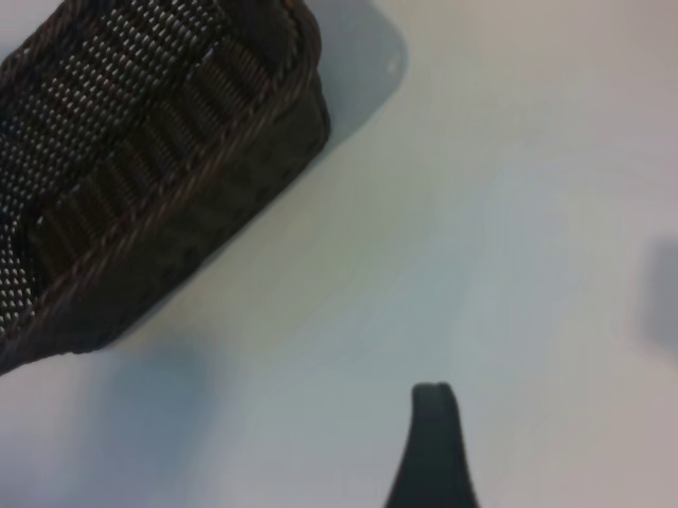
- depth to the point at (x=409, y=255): 0.365 m
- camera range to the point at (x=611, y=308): 0.304 m
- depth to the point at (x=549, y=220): 0.338 m
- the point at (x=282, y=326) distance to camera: 0.382 m
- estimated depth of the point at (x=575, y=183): 0.341 m
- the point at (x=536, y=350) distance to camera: 0.309 m
